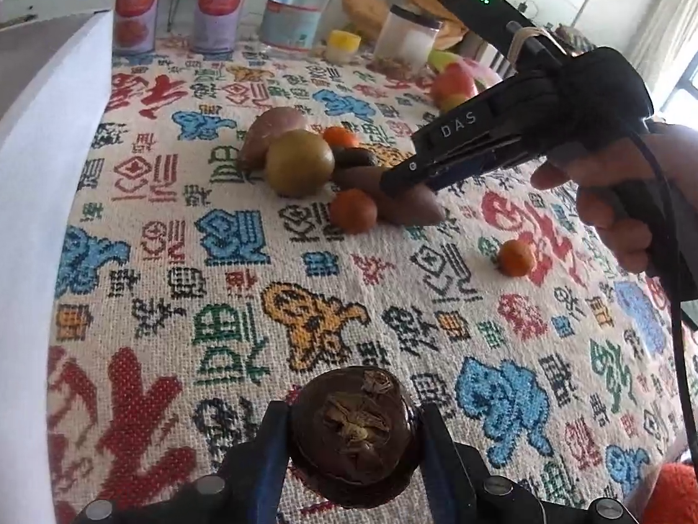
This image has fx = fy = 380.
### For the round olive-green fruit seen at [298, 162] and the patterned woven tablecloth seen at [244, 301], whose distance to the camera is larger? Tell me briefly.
That's the round olive-green fruit.

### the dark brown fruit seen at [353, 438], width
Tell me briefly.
3.8 cm

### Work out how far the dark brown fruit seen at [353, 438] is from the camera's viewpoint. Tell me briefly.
Looks like 10.1 cm.

